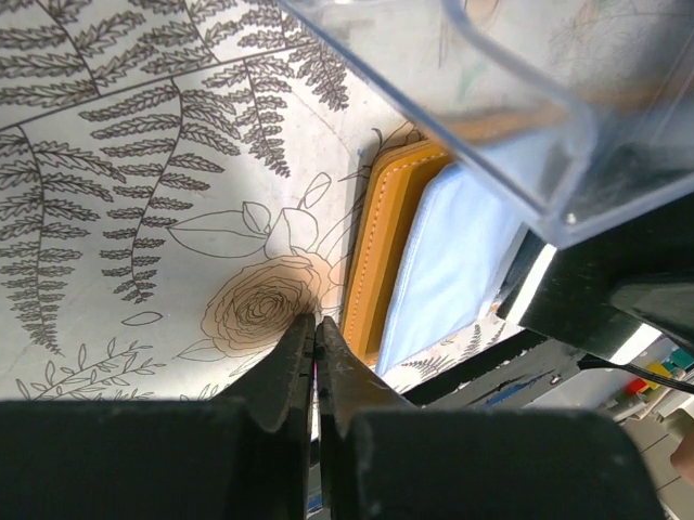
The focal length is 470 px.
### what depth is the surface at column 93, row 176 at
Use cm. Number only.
8.2

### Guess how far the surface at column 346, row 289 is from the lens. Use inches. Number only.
5.9

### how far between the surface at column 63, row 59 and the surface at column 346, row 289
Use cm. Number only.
10.1

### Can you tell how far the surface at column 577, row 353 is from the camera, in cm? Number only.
37.2

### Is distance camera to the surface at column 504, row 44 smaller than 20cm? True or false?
True.

